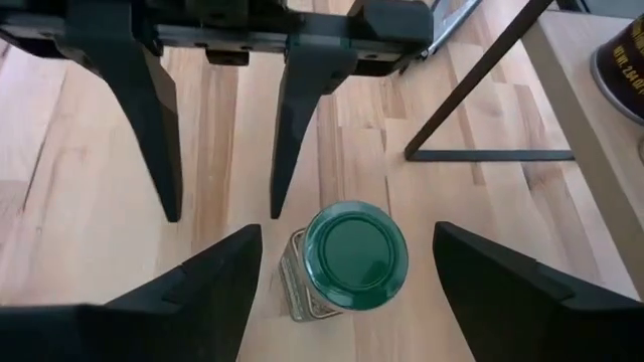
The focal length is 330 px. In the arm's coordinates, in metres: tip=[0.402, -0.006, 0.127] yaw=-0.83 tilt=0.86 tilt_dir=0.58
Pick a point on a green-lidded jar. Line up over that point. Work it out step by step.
Green-lidded jar: pixel (345, 259)
Spot straight below the gripper: (334, 256)
Gap right in the image ~ 0.005 m
Gap up in the image ~ 0.000 m
Image right, in the arm's axes = (cos(yaw), sin(yaw)) = (cos(-0.83), sin(-0.83)) = (0.675, -0.738)
Image up, in the arm's axes = (-sin(yaw), cos(yaw)) = (0.738, 0.675)
Move = gap right * image right + gap up * image up = 0.005 * (0.675, -0.738) + 0.000 * (0.738, 0.675) = (0.003, -0.004) m
Goal = tip + move = (0.402, -0.006) + (0.003, -0.004) = (0.405, -0.010) m
Length of the move = sqrt(0.003**2 + (-0.004)**2) = 0.005 m
Lined up to begin with (within 0.02 m)? 0.005 < 0.02, so yes
